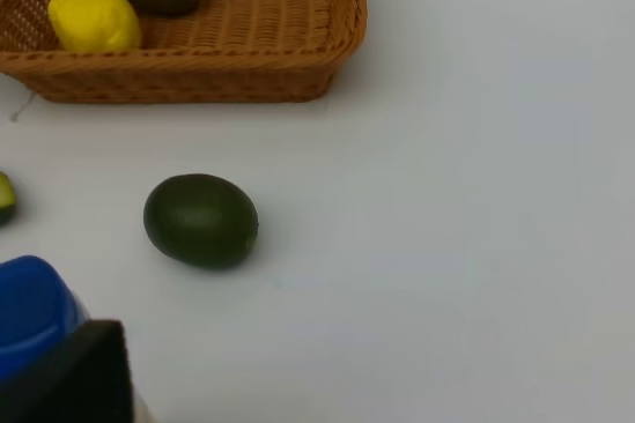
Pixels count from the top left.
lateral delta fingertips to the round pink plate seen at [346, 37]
not visible
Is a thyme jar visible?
no
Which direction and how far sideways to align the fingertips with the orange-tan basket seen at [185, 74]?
128 millimeters left
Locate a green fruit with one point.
[201, 222]
